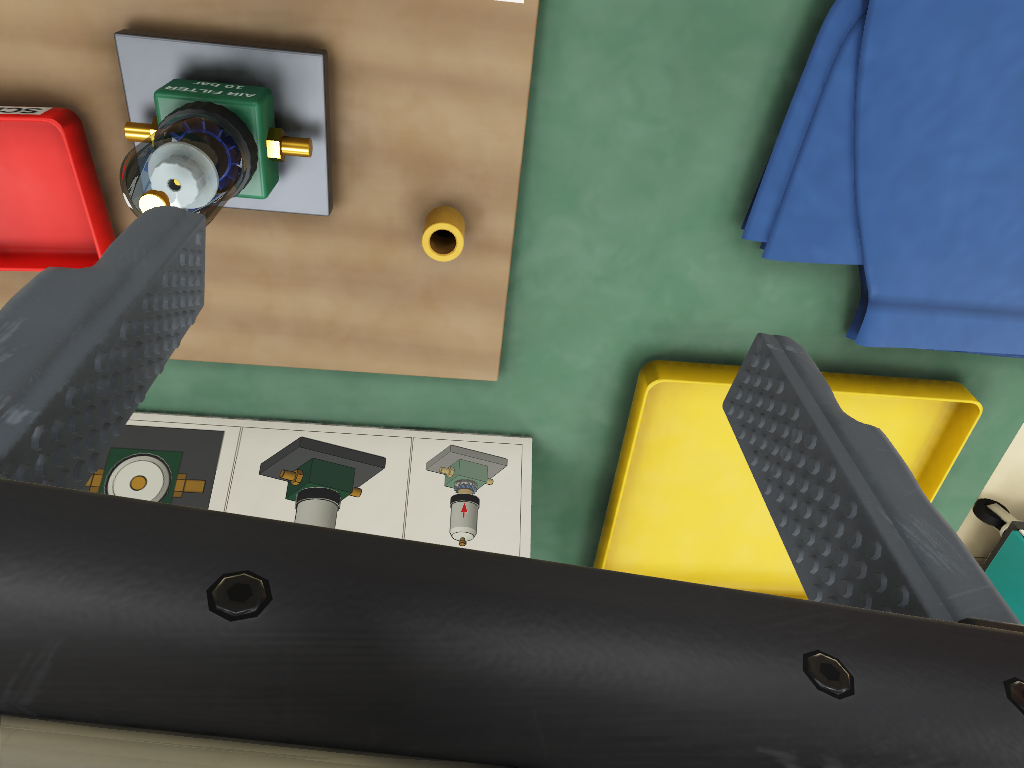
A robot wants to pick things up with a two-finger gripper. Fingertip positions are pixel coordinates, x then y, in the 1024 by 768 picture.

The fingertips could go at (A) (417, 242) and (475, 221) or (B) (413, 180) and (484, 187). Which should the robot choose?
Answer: A

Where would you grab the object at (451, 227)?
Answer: [[409, 223], [477, 232]]

